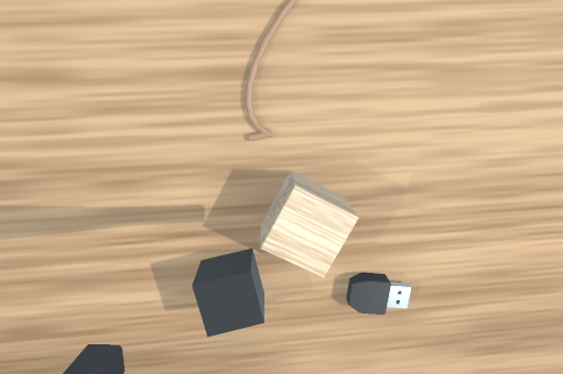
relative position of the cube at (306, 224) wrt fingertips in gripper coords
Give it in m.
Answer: 0.015 m left, 0.002 m up and 0.081 m forward from the fingertips.
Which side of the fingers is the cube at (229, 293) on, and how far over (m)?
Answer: Estimate: 0.048 m left.
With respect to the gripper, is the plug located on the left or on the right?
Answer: Easy: right.
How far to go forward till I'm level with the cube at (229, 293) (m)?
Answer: 0.080 m forward.
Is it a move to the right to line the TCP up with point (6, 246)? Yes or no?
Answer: no
